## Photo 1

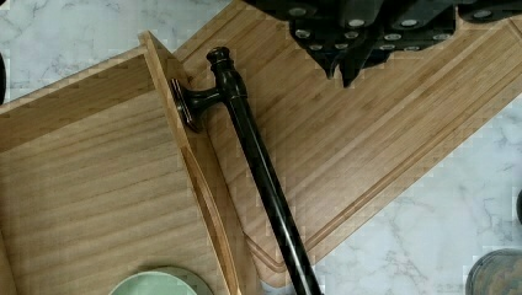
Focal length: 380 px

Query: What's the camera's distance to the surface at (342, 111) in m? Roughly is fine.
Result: 0.44
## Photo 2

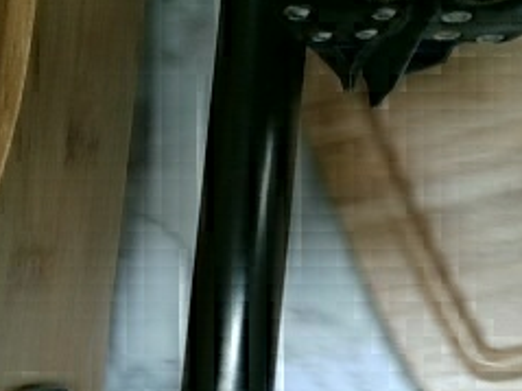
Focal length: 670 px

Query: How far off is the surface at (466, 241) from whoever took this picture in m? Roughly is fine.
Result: 0.22
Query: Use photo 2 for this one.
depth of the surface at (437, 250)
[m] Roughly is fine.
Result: 0.22
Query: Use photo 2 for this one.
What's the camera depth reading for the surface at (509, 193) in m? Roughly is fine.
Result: 0.22
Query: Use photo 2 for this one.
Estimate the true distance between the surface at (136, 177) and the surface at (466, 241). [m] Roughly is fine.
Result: 0.12
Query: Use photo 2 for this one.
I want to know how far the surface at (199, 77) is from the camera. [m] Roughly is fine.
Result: 0.25
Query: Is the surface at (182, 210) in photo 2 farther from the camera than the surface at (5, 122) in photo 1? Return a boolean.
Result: false
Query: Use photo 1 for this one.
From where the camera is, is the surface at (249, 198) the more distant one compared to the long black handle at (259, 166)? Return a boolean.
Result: true
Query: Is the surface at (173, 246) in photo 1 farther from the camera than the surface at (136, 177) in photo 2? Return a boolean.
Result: true
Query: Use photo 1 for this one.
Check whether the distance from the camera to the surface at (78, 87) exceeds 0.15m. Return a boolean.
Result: true
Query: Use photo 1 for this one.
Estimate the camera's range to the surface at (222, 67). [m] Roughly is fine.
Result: 0.37
